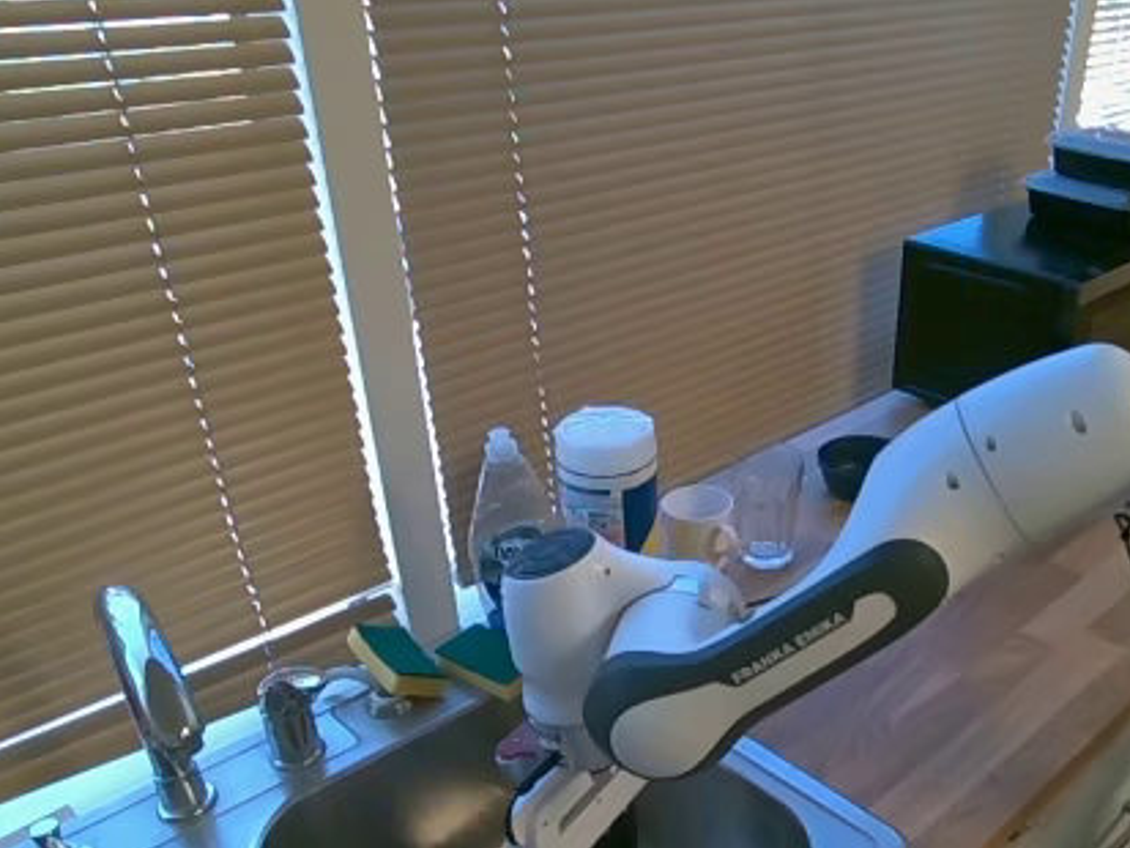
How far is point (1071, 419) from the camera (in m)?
0.661
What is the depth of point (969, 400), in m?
0.701
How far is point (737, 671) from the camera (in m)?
0.697
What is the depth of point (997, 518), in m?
0.686
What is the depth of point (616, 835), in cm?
92.7
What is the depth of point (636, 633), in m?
0.755
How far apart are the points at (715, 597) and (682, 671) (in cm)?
10.2
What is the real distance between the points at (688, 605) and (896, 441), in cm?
18.4
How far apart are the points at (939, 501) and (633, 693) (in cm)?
23.0
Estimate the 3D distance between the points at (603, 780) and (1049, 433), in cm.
44.7
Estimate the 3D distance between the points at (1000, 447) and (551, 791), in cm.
42.0
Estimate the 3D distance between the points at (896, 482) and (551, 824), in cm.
37.0
